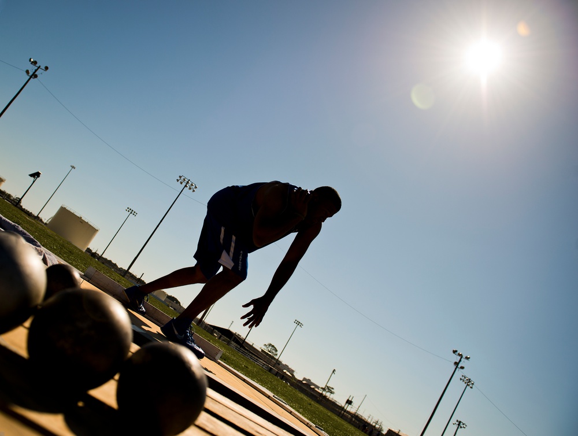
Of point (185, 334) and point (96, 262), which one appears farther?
point (96, 262)

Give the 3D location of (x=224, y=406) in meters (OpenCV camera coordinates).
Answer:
(-0.39, 1.14, 2.24)

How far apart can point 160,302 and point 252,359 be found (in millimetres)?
13999

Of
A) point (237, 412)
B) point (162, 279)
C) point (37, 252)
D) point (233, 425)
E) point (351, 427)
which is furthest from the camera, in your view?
point (351, 427)

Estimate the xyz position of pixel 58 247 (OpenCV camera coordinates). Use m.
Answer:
(-13.52, 1.71, 21.62)

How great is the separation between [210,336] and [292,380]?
72.1ft

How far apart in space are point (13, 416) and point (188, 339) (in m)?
2.73

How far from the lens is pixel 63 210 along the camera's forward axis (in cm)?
6034

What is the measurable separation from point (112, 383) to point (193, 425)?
1.23 ft

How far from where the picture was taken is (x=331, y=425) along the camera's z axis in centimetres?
2053

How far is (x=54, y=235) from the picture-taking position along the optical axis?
4050 cm

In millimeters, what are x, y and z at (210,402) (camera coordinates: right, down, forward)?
(-436, 1025, 2051)

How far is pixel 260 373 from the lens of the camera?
91.0 feet

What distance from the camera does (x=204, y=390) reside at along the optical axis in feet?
4.30

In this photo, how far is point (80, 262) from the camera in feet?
53.7

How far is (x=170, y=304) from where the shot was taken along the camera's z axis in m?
72.0

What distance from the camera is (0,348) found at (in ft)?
3.88

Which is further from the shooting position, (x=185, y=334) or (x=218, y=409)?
(x=185, y=334)

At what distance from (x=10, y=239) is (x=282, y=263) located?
8.97 feet

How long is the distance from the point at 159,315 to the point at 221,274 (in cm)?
200

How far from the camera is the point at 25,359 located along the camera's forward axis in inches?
47.7

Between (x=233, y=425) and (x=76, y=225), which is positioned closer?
(x=233, y=425)

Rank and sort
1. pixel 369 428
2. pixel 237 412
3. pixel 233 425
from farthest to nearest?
1. pixel 369 428
2. pixel 237 412
3. pixel 233 425
